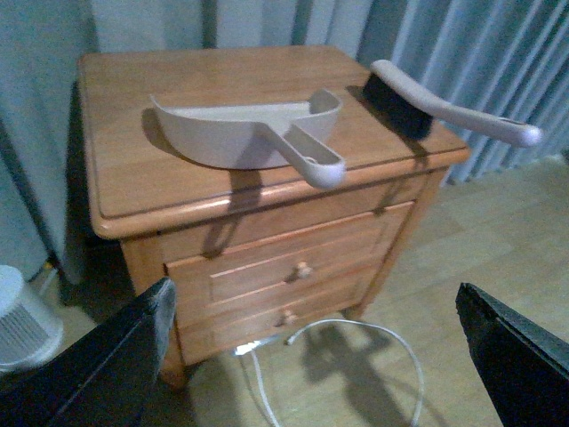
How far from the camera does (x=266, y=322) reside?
0.641 m

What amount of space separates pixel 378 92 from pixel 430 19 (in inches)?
14.84

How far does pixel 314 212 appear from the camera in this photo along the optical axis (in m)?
0.449

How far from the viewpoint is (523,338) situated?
74mm

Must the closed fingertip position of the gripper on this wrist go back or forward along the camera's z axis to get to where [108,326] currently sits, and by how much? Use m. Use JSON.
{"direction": "back", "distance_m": 0.027}

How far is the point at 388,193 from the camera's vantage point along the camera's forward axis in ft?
1.613

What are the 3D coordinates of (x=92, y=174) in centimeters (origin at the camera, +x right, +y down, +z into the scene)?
(-19.1, -4.3, 35.3)

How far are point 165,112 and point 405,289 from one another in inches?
27.94

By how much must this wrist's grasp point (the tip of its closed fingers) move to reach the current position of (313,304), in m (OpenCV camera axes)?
(0.048, 0.144, 0.573)

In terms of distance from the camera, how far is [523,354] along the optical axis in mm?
74

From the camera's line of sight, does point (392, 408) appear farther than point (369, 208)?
Yes

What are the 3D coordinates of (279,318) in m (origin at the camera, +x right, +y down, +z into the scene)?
(-0.007, 0.184, 0.651)

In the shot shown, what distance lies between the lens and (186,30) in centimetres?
61.2

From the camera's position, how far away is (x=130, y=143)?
392 millimetres

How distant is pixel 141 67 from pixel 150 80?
0.049m

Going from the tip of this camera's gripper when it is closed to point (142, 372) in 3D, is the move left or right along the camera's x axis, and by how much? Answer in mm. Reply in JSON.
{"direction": "left", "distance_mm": 41}

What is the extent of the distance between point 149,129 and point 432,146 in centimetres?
35.9

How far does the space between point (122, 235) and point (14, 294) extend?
1.259 ft

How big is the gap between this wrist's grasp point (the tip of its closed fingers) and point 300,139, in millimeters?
237

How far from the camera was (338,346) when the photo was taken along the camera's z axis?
0.745m

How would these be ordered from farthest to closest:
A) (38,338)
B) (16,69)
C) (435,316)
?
(435,316) → (38,338) → (16,69)

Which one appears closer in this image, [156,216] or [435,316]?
[156,216]

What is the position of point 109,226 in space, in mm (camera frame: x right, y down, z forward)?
(-158, 8, 320)

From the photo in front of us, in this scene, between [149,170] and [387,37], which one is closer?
[149,170]

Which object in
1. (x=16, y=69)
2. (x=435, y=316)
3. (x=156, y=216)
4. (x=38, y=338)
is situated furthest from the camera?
(x=435, y=316)

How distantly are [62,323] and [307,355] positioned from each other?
498 mm

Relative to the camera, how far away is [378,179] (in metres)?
0.439
